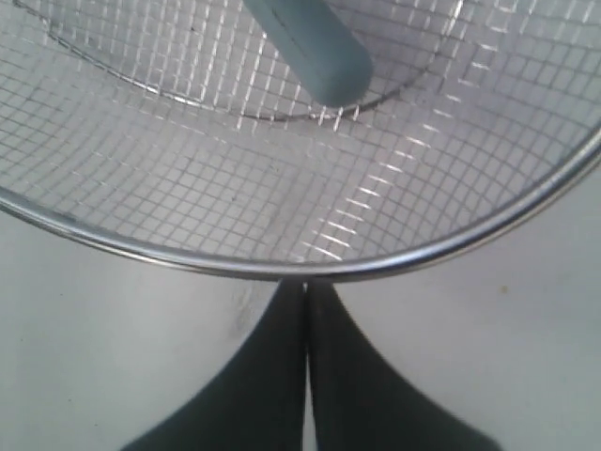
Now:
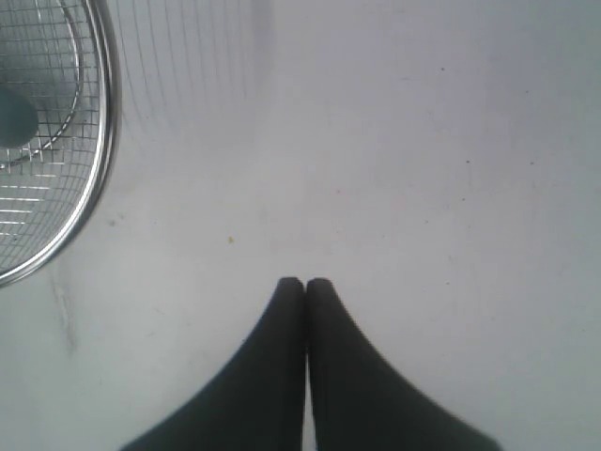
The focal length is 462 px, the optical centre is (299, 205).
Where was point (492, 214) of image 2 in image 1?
out of view
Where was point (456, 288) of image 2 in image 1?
out of view
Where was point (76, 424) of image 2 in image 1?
hidden
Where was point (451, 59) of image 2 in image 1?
out of view
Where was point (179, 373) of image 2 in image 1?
hidden
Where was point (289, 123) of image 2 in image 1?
out of view
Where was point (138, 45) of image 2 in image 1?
[532, 19]
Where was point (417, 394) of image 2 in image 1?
on the gripper
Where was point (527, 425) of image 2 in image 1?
out of view
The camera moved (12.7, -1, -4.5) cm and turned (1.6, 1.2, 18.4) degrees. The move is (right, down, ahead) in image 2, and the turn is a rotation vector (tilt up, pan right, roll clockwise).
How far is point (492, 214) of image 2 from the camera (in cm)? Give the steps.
Same point in image 1: out of view, so can't triangulate
Depth ≈ 21.4 cm
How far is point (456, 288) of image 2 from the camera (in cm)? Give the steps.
Same point in image 1: out of view, so can't triangulate
Depth ≈ 23.0 cm
